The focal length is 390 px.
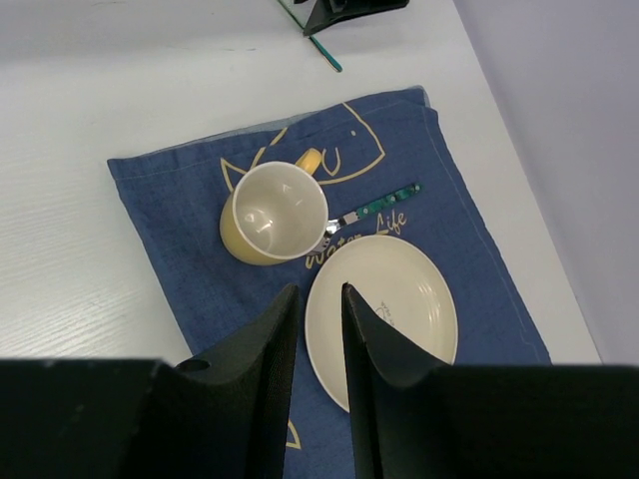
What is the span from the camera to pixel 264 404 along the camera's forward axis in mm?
61

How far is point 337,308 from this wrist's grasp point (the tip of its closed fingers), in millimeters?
280

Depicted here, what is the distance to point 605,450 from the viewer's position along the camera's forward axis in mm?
30

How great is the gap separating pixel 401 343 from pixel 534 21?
0.640 meters

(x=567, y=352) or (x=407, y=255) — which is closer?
(x=407, y=255)

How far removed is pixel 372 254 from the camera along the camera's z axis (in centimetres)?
45.0

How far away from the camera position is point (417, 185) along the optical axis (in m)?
0.508

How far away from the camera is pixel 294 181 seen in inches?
13.34

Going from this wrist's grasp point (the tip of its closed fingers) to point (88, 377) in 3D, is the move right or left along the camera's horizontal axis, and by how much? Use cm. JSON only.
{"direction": "left", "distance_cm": 1.9}

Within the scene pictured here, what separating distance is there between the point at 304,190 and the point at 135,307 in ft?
0.601

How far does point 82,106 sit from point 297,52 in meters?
0.246

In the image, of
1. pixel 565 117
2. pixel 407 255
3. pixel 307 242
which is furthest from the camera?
pixel 565 117

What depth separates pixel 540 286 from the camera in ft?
1.931

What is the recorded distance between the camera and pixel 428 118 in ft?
1.764

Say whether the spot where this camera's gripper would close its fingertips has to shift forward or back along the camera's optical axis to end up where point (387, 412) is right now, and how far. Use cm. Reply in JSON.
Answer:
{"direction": "back", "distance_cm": 9.7}

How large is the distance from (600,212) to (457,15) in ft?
1.239

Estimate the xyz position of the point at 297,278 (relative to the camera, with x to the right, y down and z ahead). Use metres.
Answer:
(-0.028, 0.039, 0.413)

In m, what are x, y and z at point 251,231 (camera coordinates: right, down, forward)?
(-0.075, -0.011, 0.401)

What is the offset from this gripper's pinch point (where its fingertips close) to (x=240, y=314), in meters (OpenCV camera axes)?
(-0.079, 0.053, 0.223)

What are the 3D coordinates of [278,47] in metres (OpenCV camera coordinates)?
(-0.055, -0.232, 0.462)

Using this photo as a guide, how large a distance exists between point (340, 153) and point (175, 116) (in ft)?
0.615

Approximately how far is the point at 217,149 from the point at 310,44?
7.65 inches

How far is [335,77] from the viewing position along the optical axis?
49.1 cm

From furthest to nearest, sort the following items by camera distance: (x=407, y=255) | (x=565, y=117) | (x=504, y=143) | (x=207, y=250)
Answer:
(x=504, y=143) > (x=565, y=117) > (x=407, y=255) > (x=207, y=250)

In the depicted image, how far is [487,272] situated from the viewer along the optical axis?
534 millimetres

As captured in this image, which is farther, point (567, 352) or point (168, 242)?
point (567, 352)
